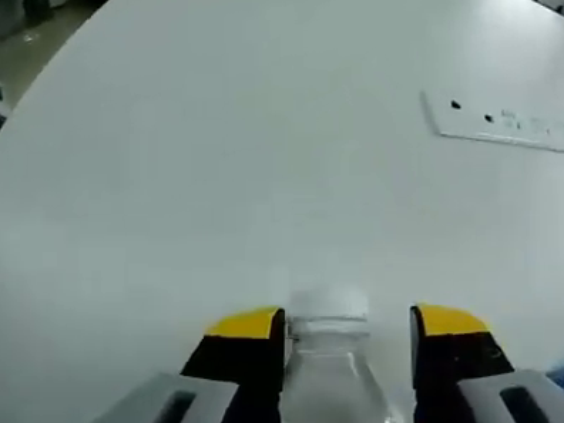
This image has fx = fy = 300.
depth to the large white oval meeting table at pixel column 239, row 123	8.0 inches
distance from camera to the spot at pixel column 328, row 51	9.6 inches
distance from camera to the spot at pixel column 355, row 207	6.7 inches
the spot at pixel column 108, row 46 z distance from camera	10.6 inches
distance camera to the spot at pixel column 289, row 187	7.0 inches
